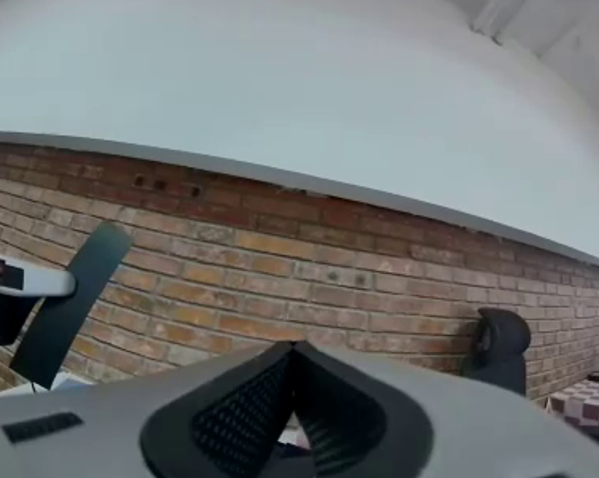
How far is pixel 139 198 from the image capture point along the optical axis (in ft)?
2.107

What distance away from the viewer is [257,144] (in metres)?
0.585

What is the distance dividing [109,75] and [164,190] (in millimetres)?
472

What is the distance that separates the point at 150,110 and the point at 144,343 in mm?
653

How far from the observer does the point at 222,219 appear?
0.669 metres

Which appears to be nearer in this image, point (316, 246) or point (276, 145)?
point (276, 145)

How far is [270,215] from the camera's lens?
2.268 ft

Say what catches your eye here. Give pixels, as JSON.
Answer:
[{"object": "handset", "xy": [101, 257]}]

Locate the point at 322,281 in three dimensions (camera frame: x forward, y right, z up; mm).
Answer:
(672, 65, -120)

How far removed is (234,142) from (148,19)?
777 millimetres

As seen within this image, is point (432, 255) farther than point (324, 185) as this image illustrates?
Yes

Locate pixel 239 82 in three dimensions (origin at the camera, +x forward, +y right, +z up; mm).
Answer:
(626, -179, 471)

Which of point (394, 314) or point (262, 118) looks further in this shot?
point (394, 314)

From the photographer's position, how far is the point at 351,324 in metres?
0.655

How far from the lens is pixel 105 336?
0.539 meters

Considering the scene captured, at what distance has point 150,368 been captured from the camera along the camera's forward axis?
54.3 cm

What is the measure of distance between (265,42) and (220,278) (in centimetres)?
79.9

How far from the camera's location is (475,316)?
0.715m
